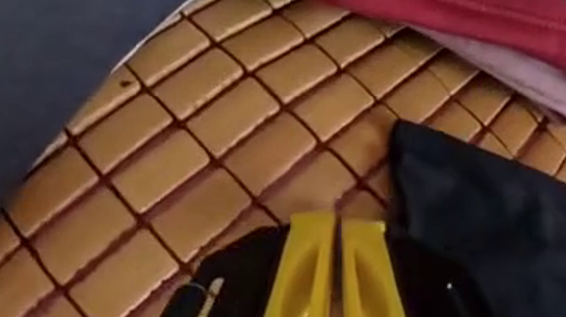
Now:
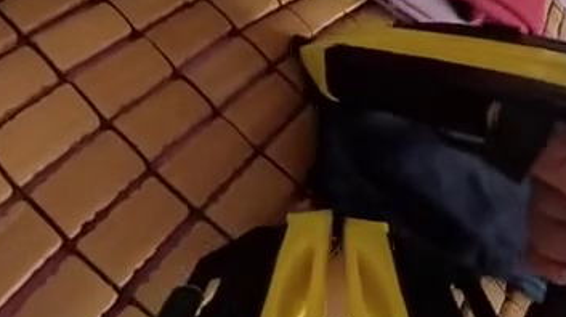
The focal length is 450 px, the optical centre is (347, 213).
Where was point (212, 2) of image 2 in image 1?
[295, 113]
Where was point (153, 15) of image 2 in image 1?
[233, 138]
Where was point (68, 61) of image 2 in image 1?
[146, 203]
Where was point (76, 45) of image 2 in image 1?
[154, 184]
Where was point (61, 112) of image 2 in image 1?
[141, 259]
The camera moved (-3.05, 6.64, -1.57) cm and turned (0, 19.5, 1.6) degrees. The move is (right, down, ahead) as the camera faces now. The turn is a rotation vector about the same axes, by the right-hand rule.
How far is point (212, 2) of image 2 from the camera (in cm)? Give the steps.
Match in image 1: (295, 113)
Lens distortion: too large to triangulate
Depth by eye ~ 23.2 cm
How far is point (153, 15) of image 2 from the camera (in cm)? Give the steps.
Match in image 1: (233, 138)
Lens distortion: too large to triangulate
Depth by eye ~ 20.6 cm
